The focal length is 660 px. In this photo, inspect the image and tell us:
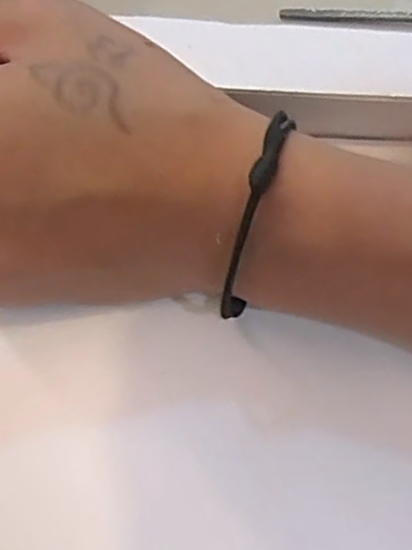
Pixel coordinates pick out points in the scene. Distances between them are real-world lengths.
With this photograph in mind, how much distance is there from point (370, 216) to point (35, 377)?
10.6 cm

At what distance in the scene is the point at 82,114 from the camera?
157 mm

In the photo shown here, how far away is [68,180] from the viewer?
6.33 inches

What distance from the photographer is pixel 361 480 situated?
0.190 m

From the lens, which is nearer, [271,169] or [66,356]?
[271,169]

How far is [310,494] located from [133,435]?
0.164 ft

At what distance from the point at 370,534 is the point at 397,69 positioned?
0.127 m

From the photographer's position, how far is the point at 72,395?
0.659ft

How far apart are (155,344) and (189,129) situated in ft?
0.228

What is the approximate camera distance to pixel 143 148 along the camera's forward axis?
0.160 m

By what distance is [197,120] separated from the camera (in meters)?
0.161

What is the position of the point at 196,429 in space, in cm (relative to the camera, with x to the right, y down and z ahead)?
(-0.1, 4.0, 19.5)

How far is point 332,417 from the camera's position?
191mm

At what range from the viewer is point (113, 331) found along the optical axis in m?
0.205

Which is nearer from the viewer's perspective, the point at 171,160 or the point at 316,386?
the point at 171,160

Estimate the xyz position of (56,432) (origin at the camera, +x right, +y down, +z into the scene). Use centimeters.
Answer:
(-3.9, 4.0, 19.9)

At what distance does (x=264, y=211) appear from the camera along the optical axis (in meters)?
0.160

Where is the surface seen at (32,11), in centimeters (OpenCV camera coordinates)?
(-4.5, -6.7, 16.5)

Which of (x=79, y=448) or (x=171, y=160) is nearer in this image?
(x=171, y=160)

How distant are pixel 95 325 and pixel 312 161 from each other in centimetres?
8.5

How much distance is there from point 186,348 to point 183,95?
7.6 cm
